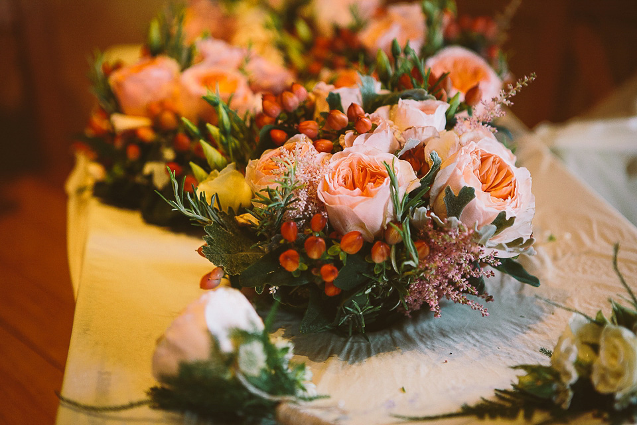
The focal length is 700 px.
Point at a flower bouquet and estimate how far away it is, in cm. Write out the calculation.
Location: (364, 198)
Edges: (176, 208), (529, 187)
Apparent span = √((529 - 176)² + (208 - 187)²) = 354 px
True span ≈ 24.7 cm
Distance = focal length · true span / apparent span = 700 · 24.7 / 354 = 48.8 cm
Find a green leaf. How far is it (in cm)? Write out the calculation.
Location: (317, 313)
Edges: (313, 332), (320, 289)
Apparent span = √((320 - 313)² + (332 - 289)²) = 44 px
True span ≈ 3.0 cm
Distance = focal length · true span / apparent span = 700 · 3.0 / 44 = 47.7 cm
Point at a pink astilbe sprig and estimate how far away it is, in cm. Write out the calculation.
Location: (449, 269)
Edges: (431, 310), (466, 228)
Apparent span = √((466 - 431)² + (310 - 228)²) = 89 px
True span ≈ 6.0 cm
Distance = focal length · true span / apparent span = 700 · 6.0 / 89 = 47.2 cm
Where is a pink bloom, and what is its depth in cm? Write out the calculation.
Location: (487, 187)
Edges: (460, 138), (525, 239)
Apparent span = √((525 - 460)² + (239 - 138)²) = 120 px
True span ≈ 8.3 cm
Distance = focal length · true span / apparent span = 700 · 8.3 / 120 = 48.4 cm
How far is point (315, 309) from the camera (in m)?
0.492
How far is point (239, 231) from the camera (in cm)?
51.3
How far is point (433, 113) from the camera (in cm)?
51.8
